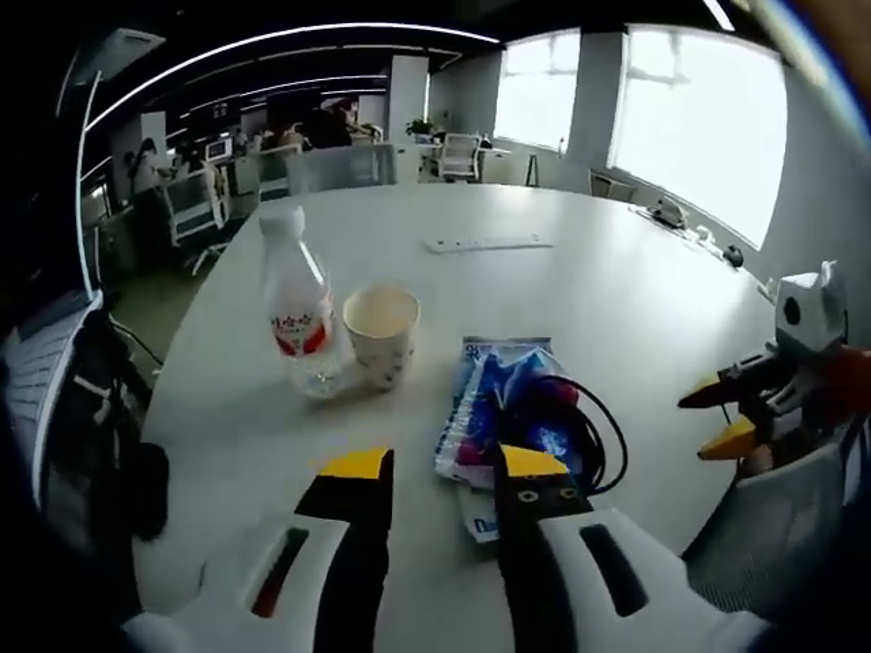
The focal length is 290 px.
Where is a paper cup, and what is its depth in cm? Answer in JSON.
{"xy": [383, 313], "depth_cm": 26.8}
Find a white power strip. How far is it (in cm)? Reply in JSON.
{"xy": [440, 245], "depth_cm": 53.4}
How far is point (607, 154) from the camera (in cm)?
213.6
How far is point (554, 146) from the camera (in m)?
2.839
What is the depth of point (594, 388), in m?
0.285
